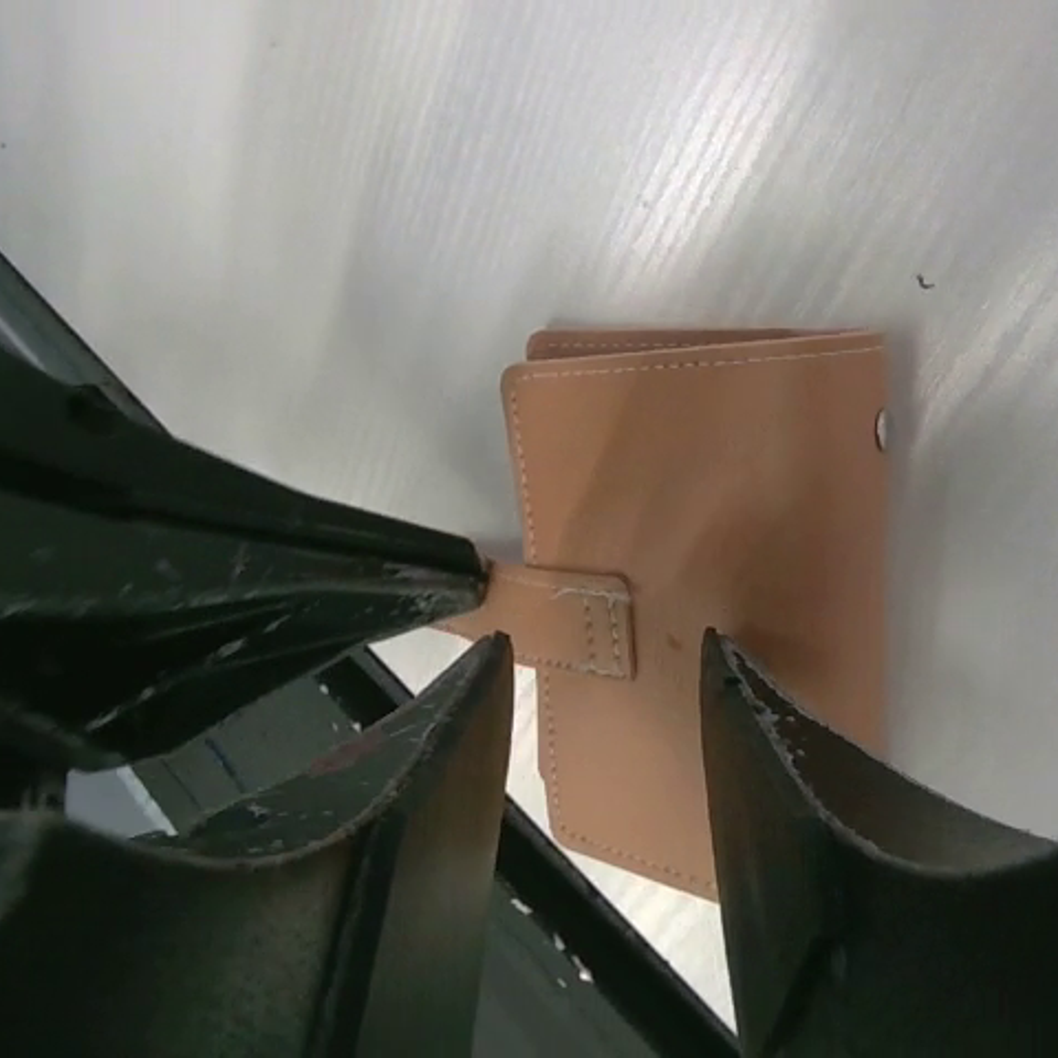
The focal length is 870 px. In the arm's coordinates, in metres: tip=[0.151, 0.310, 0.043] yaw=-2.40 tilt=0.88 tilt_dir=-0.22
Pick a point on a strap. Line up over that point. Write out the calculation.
Strap: pixel (567, 618)
Spot straight below the gripper: (659, 629)
Gap right in the image ≈ -0.022 m
Gap up in the image ≈ -0.002 m
Image right, in the arm's axes = (cos(yaw), sin(yaw)) = (cos(-2.40), sin(-2.40)) = (-0.737, -0.675)
Image up, in the arm's axes = (-sin(yaw), cos(yaw)) = (0.675, -0.737)
Move = gap right × image right + gap up × image up = -0.022 × (-0.737, -0.675) + (-0.002) × (0.675, -0.737) = (0.015, 0.016) m
Target = tip + move = (0.151, 0.310) + (0.015, 0.016) = (0.166, 0.326) m
Distance to move = √(0.015² + 0.016²) = 0.022 m
Already lined up (within 0.02 m)? 0.022 ≥ 0.02, so no
